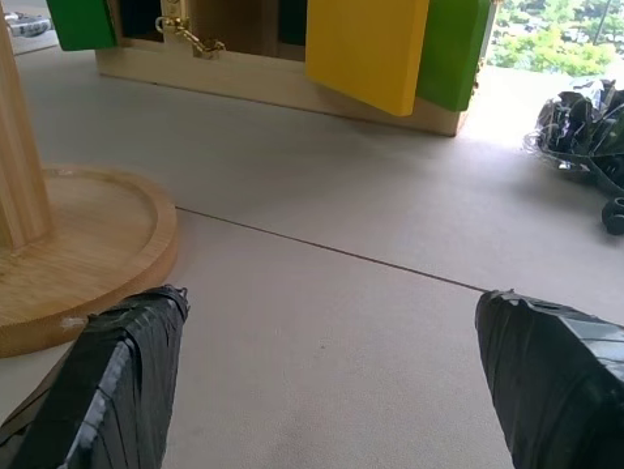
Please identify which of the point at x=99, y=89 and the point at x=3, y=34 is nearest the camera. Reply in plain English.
The point at x=3, y=34, I think.

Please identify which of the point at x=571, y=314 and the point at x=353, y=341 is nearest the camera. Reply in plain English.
The point at x=571, y=314, I think.

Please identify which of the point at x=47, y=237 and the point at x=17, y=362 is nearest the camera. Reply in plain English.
The point at x=17, y=362, I think.

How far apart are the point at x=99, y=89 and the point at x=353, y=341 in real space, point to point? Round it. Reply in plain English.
approx 36 cm

